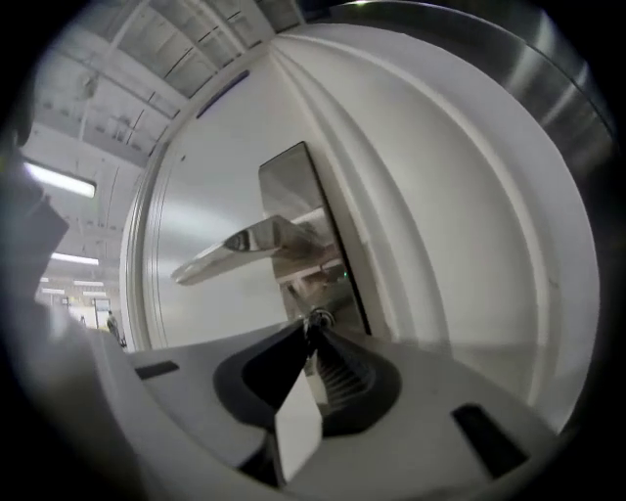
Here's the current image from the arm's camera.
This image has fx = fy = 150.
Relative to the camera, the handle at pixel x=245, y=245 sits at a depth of 8.7 cm.
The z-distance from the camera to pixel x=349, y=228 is 12.9 cm.
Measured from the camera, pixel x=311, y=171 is 14.5 cm away.
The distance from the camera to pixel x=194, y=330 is 20.1 cm.
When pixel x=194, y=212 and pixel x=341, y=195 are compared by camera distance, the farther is pixel x=194, y=212.
